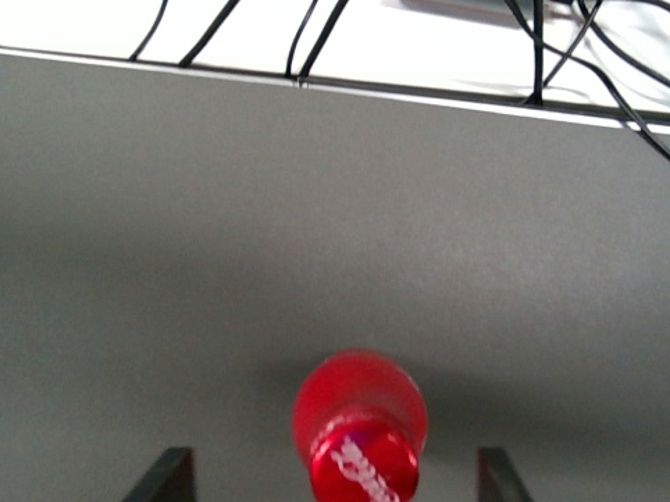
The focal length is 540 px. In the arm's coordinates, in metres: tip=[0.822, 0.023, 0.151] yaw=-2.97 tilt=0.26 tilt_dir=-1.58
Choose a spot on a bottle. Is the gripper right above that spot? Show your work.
Bottle: pixel (359, 415)
Where the gripper would land: (331, 448)
Gap right in the picture ≈ 0.009 m
Gap up in the picture ≈ 0.011 m
Picture right, in the arm's axes = (cos(yaw), sin(yaw)) = (cos(-2.97), sin(-2.97)) = (-0.985, -0.171)
Picture up, in the arm's axes = (-sin(yaw), cos(yaw)) = (0.171, -0.985)
Move = gap right × picture right + gap up × picture up = 0.009 × (-0.985, -0.171) + 0.011 × (0.171, -0.985) = (-0.007, -0.012) m
New position = tip + move = (0.822, 0.023) + (-0.007, -0.012) = (0.815, 0.011) m
Distance to move = √((-0.007)² + (-0.012)²) = 0.014 m
Lined up (within 0.02 m)? 0.014 < 0.02, so yes
